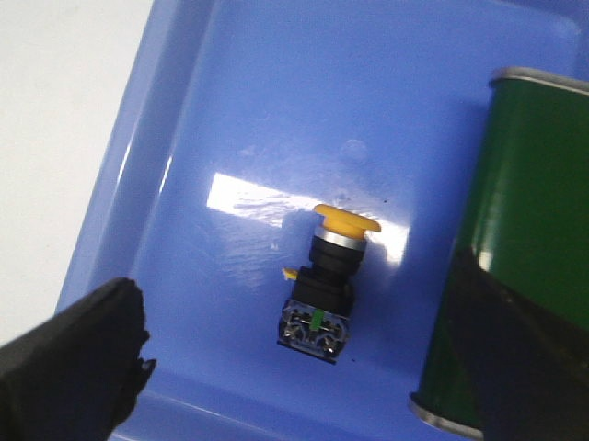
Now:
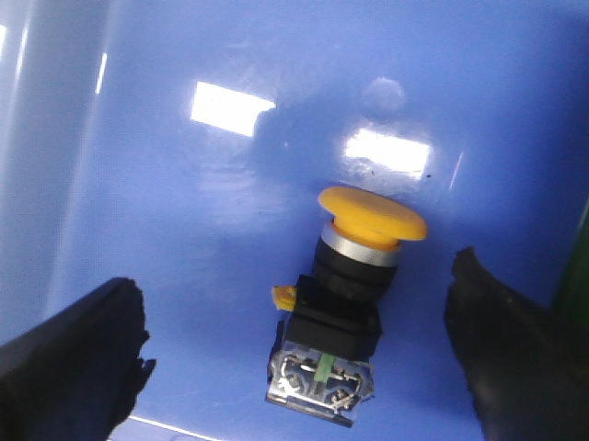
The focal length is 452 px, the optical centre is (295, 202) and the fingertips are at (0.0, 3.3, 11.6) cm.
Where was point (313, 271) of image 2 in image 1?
[309, 259]
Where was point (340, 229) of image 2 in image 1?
[326, 226]
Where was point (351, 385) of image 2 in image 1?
[334, 333]
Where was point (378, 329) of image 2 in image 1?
[352, 295]
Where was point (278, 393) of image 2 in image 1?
[286, 339]
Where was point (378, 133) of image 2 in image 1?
[352, 175]
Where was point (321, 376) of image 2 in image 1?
[314, 327]
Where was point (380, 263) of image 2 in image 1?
[352, 247]
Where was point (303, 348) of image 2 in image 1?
[302, 305]
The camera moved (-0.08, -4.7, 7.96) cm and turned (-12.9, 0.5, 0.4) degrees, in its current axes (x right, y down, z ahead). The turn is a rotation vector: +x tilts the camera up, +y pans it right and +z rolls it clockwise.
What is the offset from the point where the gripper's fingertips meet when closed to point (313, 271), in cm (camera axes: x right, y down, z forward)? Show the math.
Same point in image 1: (309, 259)
Lens distortion: small
Corrected for the turn = (309, 259) rotated by (12.9, -0.5, -0.4) degrees = (305, 157)
Parallax in y = 157 − 271 = -114 px
Pixels from centre = 157 − 202 = -45 px
Depth = (focal length × move down − pixels from centre × move ahead) / parallax = (452 × (-4.7) − (-45) × 7.96) / (-114) = (-2124.4 − (-358.2)) / (-114) = -1766.2 / (-114) = 15.5 cm
Right of the camera = (x − centre x) × depth / focal length = (313 − 295) × 15.5 / 452 = 0.6 cm
Down from the camera = (y − centre y) × depth / focal length = (271 − 202) × 15.5 / 452 = 2.4 cm
From the fingertips = (right, down, depth) − fingertips = (0.6, 2.4, 15.5) − (0.0, 3.3, 11.6) = (0.6, -0.9, 3.9) cm
Between the fingers? no
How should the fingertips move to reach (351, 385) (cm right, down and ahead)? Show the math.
Same point in image 1: (334, 333)
Lens distortion: small
Corrected for the turn = (334, 333) rotated by (12.9, -0.5, -0.4) degrees = (329, 227)
Parallax in y = 227 − 385 = -158 px
Pixels from centre = 227 − 202 = 25 px
Depth = (focal length × move down − pixels from centre × move ahead) / parallax = (452 × (-4.7) − 25 × 7.96) / (-158) = (-2124.4 − 199) / (-158) = -2323.4 / (-158) = 14.7 cm
Right of the camera = (x − centre x) × depth / focal length = (351 − 295) × 14.7 / 452 = 1.8 cm
Down from the camera = (y − centre y) × depth / focal length = (385 − 202) × 14.7 / 452 = 6.0 cm
From the fingertips = (right, down, depth) − fingertips = (1.8, 6.0, 14.7) − (0.0, 3.3, 11.6) = (1.8, 2.7, 3.1) cm
Between the fingers? no
